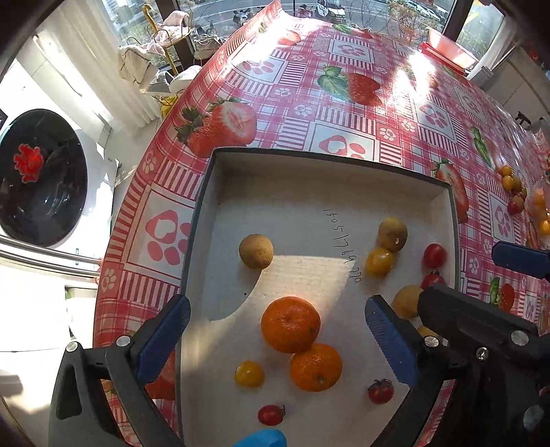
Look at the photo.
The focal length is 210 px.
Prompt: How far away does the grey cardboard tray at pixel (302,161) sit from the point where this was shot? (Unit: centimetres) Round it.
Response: 15 cm

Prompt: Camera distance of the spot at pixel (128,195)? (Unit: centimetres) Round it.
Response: 12 cm

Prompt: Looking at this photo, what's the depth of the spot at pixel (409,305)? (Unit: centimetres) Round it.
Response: 13 cm

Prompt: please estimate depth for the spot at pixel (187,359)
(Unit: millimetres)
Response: 135 mm

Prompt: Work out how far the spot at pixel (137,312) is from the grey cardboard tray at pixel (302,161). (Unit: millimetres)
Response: 182 mm

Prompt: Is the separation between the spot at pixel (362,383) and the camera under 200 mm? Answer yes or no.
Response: yes

